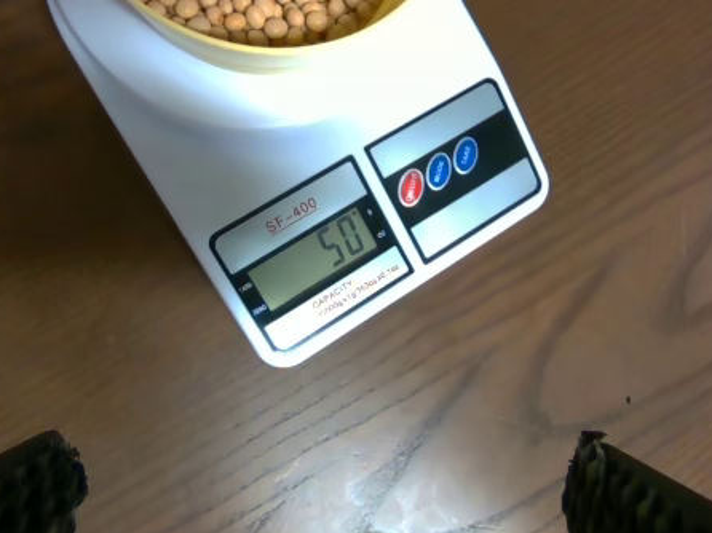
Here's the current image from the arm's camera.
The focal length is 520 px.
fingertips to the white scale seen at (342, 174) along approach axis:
0.137m.
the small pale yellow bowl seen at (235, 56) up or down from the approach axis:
Up.
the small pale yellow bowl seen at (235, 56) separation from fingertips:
0.127m.
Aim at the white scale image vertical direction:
Up.
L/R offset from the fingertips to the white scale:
Right by 0.005m.
